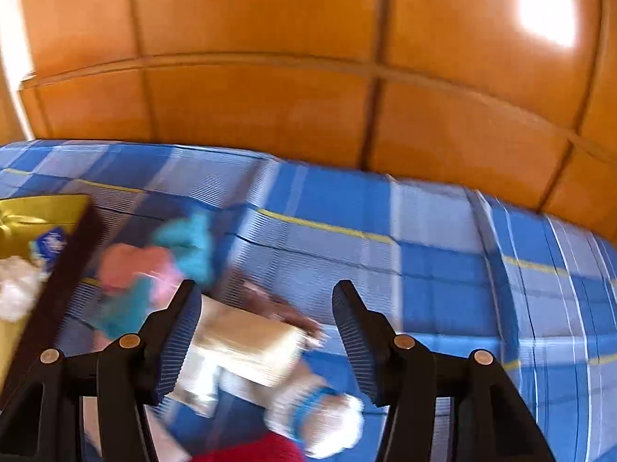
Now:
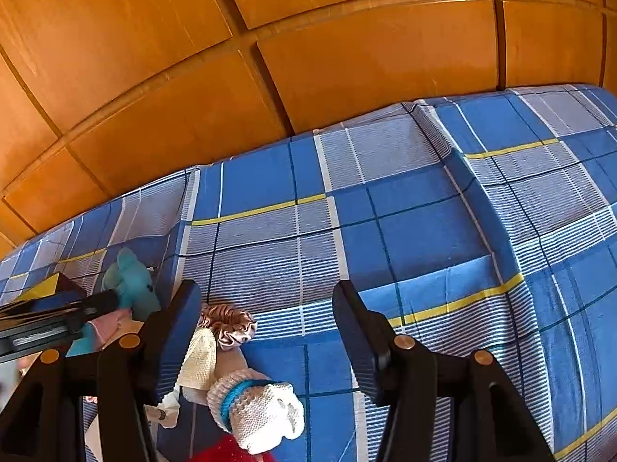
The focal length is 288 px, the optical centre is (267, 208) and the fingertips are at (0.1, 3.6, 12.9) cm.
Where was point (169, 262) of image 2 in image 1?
[227, 240]
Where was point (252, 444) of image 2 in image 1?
[319, 448]
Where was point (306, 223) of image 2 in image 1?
[369, 257]
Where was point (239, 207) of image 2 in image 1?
[310, 215]
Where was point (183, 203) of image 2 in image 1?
[253, 186]
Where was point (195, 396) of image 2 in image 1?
[239, 389]
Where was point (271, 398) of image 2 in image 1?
[349, 407]
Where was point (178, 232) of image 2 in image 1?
[243, 213]
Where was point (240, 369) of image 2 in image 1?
[310, 374]
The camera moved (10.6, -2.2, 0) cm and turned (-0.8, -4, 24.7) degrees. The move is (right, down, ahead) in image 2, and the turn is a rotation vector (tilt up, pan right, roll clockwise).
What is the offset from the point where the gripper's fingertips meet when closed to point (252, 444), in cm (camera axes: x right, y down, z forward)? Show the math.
Same point in image 1: (319, 448)
Lens distortion: too large to triangulate
Estimated depth ~ 12.3 cm
Right of the camera ~ -0.9 cm
Down from the camera ~ 13.5 cm
From the fingertips = (right, down, depth) - fingertips = (-0.9, 13.5, 12.3) - (0.1, 3.6, 12.9) = (-1.0, 9.9, -0.6) cm
Between the fingers? no
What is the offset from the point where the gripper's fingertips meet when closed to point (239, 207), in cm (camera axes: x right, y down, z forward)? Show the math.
Same point in image 1: (310, 215)
Lens distortion: small
Corrected for the turn = (310, 215) rotated by (0.8, 4, -24.7) degrees = (328, 188)
Shift in x = 328 - 239 = 89 px
Pixels from centre = 328 - 267 = 61 px
Depth = (focal length * move right - pixels from centre * move ahead) / shift = (288 * 10.6 - 61 * 0) / 89 = (3052.8 - 0) / 89 = 3052.8 / 89 = 34.3 cm
Right of the camera = (x - centre x) * depth / focal length = (239 - 267) * 34.3 / 288 = -3.3 cm
Down from the camera = (y - centre y) * depth / focal length = (207 - 208) * 34.3 / 288 = -0.1 cm
From the fingertips = (right, down, depth) - fingertips = (-3.3, -0.1, 34.3) - (0.1, 3.6, 12.9) = (-3.4, -3.7, 21.4) cm
Between the fingers? no
